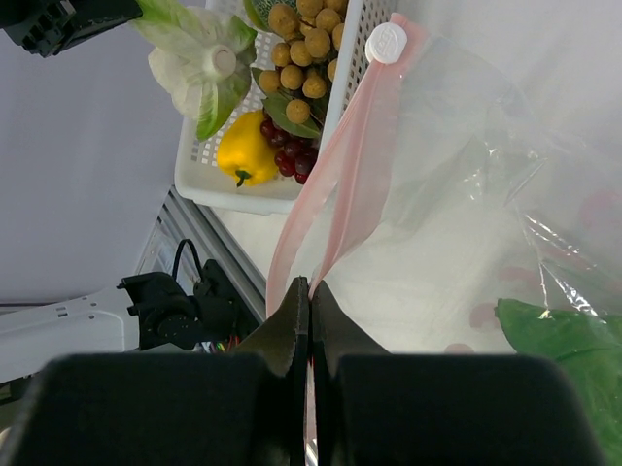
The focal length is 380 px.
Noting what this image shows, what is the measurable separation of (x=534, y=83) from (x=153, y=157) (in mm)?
586

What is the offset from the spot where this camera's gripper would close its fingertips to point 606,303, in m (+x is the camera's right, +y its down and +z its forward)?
(0.207, 0.027, 0.115)

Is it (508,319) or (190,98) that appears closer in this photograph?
(508,319)

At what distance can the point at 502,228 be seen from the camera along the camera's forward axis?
32.3 cm

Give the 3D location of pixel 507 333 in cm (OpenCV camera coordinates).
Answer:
(15.6, 7.8, 30.5)

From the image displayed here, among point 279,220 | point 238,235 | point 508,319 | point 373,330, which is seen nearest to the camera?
point 508,319

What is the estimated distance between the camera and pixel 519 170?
31.4 cm

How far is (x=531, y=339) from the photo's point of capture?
11.54 inches

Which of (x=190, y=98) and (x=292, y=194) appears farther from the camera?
(x=292, y=194)

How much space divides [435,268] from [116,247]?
2.033 feet

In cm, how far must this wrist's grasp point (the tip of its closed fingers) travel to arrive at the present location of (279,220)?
35.9

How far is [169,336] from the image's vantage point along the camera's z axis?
1.466ft

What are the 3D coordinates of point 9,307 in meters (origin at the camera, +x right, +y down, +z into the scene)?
(-0.541, 0.124, 0.666)

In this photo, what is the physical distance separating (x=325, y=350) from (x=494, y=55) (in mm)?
351

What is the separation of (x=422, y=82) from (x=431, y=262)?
0.17 meters

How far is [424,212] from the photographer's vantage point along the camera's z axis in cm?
36.7

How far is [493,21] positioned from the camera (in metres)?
0.34

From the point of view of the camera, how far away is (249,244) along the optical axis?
1.769 ft

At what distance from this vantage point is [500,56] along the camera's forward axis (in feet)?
1.08

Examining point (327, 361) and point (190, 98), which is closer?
point (327, 361)

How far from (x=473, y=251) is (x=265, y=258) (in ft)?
0.90

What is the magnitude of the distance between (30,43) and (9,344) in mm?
268

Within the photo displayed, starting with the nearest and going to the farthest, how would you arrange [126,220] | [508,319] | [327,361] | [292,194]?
[327,361]
[508,319]
[292,194]
[126,220]

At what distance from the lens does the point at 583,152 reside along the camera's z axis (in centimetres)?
28.1

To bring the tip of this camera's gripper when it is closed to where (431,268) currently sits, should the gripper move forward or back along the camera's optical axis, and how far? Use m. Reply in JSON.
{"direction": "forward", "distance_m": 0.211}

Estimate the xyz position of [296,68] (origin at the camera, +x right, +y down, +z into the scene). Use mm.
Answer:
(-18, -170, 381)

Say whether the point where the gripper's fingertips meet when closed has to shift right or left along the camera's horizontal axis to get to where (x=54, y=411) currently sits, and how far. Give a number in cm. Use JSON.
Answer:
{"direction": "left", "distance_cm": 2.0}
